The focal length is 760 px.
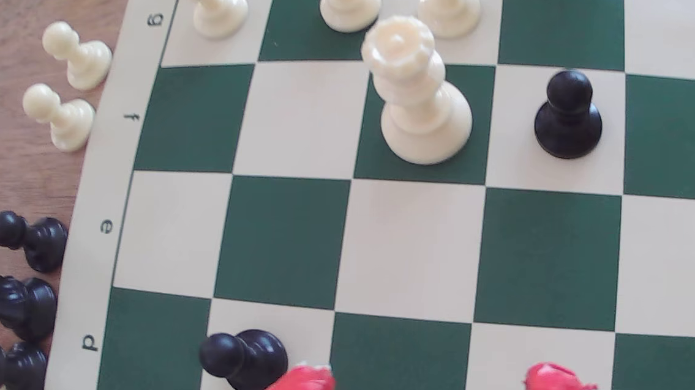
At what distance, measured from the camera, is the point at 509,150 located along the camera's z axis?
0.202 meters

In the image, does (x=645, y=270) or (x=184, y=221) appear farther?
(x=184, y=221)

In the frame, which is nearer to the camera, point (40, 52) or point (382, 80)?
point (382, 80)

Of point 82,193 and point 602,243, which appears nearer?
point 602,243

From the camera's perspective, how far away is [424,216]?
0.202 meters

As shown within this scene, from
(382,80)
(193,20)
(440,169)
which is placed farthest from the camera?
(193,20)

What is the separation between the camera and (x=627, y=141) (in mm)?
195

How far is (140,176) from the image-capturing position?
229 millimetres

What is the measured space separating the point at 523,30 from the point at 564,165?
4.4 centimetres

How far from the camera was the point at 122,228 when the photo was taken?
0.224m

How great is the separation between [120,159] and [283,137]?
0.057m

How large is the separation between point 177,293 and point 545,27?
5.20 inches

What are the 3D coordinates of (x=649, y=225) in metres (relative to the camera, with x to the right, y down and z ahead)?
(0.079, 0.008, 0.187)

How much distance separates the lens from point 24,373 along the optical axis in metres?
0.209

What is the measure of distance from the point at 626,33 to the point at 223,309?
0.140m

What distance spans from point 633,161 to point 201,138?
127 mm

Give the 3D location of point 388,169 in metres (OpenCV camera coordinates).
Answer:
(0.011, -0.007, 0.209)

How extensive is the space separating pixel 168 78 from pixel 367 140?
2.89 inches

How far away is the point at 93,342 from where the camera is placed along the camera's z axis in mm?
215

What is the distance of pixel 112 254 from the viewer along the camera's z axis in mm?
223

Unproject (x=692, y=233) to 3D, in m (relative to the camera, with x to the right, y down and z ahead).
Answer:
(0.090, 0.010, 0.183)

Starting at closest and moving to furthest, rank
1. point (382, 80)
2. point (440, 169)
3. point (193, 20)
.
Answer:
point (382, 80)
point (440, 169)
point (193, 20)

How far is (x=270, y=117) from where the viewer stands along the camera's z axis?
0.732 ft
